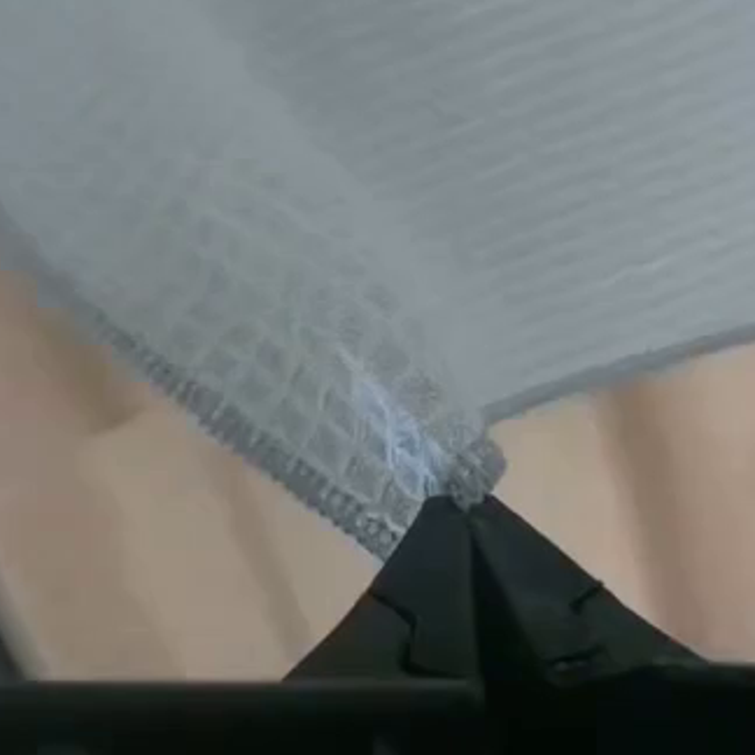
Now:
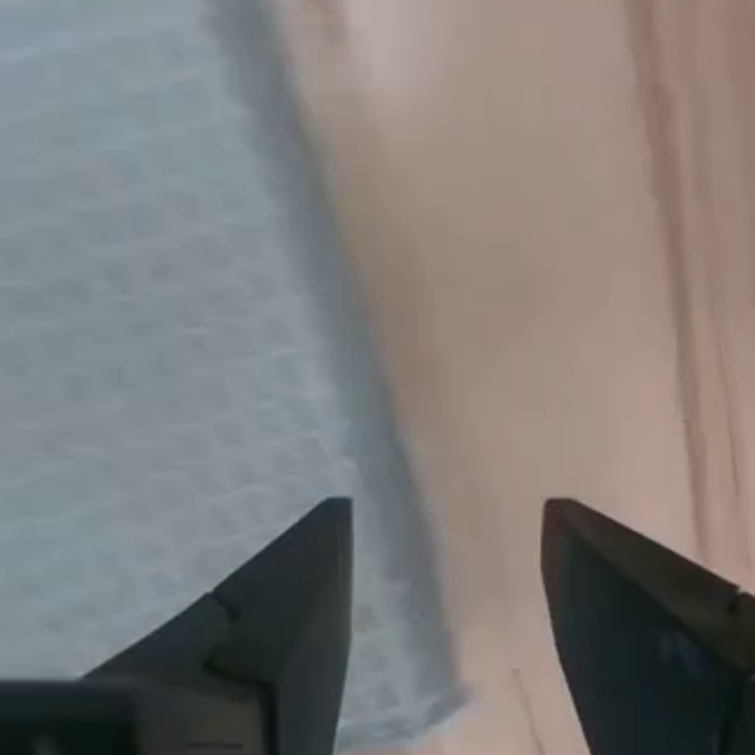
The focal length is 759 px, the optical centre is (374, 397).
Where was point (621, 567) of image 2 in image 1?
on the gripper
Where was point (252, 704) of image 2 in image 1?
on the gripper
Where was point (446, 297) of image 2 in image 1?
out of view
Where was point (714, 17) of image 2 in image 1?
out of view
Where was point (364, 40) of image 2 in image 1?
out of view
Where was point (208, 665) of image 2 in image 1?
on the gripper
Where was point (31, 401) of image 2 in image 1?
out of view
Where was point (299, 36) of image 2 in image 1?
out of view
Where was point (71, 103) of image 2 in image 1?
out of view
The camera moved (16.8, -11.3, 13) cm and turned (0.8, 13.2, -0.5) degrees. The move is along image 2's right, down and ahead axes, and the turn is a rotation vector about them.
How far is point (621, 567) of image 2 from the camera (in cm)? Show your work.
Match in image 1: it moves with the camera, so can't triangulate
Estimated depth ~ 8.1 cm
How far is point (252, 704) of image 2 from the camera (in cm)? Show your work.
Match in image 1: it moves with the camera, so can't triangulate
Estimated depth ~ 5.3 cm
